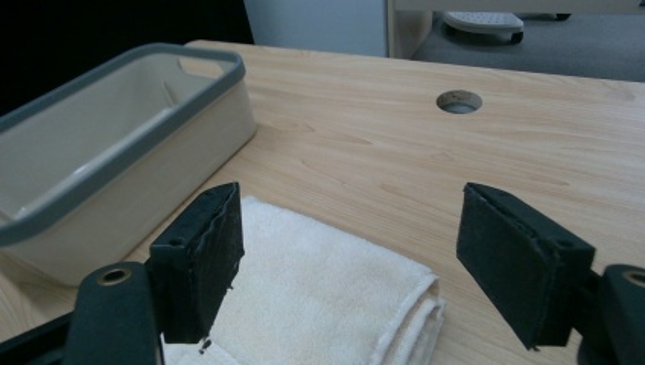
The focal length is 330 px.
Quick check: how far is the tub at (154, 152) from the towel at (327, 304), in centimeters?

Approx. 20 centimeters.

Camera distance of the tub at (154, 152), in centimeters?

Approx. 28 centimeters.

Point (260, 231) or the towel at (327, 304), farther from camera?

Point (260, 231).

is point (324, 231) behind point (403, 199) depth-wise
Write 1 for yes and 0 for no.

0

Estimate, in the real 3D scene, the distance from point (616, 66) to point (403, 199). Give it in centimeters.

Approx. 157 centimeters.

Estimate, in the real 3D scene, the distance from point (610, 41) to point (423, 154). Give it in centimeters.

Approx. 171 centimeters.

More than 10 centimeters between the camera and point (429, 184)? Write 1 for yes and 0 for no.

1

